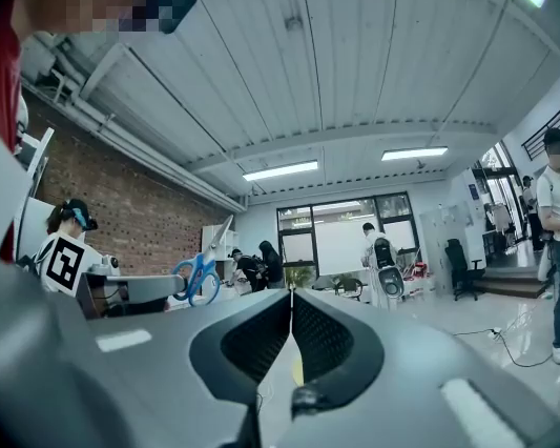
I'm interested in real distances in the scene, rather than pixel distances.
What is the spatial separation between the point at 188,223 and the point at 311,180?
2694 mm

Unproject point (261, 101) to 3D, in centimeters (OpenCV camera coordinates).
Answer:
(-23.0, -135.6, 147.5)

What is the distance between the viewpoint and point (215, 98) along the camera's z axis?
137.0 cm

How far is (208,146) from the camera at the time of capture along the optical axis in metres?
2.16

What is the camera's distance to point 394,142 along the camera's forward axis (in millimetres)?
2068

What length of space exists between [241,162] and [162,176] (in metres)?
1.35

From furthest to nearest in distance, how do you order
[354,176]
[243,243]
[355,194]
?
[243,243]
[355,194]
[354,176]

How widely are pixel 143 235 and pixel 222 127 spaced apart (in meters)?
1.82

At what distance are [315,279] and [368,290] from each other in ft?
4.08

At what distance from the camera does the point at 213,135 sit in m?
1.93

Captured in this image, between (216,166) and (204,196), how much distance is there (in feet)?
2.92

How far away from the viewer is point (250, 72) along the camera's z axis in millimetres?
1117

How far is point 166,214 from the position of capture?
2272mm

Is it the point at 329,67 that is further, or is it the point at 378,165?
the point at 378,165

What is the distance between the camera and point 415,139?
1898 mm

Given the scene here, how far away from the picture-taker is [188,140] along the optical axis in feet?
6.42

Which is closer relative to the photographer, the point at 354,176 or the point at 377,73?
the point at 377,73

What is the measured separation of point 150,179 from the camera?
1998mm

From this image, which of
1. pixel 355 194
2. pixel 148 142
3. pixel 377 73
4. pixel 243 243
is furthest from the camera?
pixel 243 243

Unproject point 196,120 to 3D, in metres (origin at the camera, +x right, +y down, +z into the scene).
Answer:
(-1.057, -1.264, 1.628)

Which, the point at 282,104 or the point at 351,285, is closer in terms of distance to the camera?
the point at 282,104

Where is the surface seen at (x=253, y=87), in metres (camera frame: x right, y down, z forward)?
(-0.292, -1.385, 1.293)

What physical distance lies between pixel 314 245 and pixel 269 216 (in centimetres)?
138.6
